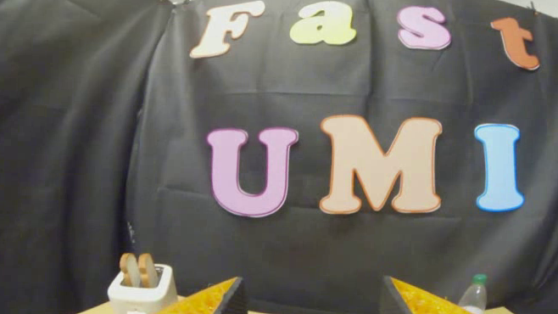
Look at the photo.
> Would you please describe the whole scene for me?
A black cloth hangs as a backdrop, with large colorful letters on it spelling "Fast UMI". Below it, a small white toaster with bread-like slices is at the lower left and a clear bottle with a green cap is at the lower right. The yellow and black fingers of a gripper reach in from the bottom edge.
> Which of the surface at (119, 193) and the surface at (481, 231) is at the front, depth-wise?
the surface at (481, 231)
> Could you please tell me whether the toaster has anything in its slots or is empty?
Bread-like slices sticking out
> So how far away from us is the surface at (415, 112) in this picture?
75.8 cm
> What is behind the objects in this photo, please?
A black cloth backdrop
> Depth reading at the bottle at (474, 294)?
37.9 cm
